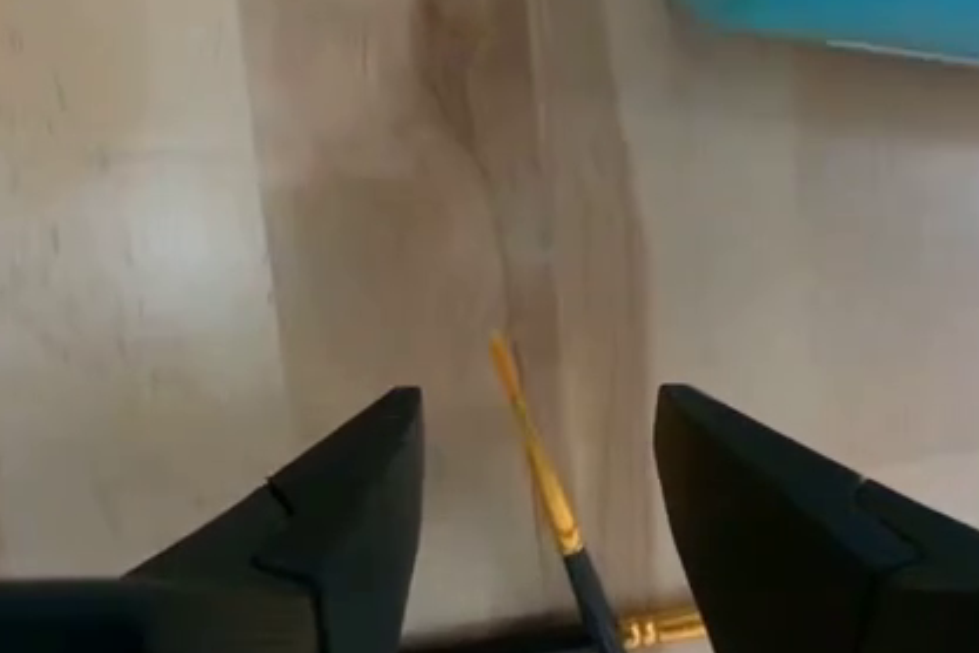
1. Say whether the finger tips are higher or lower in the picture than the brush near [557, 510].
higher
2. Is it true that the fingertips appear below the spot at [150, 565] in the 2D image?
no
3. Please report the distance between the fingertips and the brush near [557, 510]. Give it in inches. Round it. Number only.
1
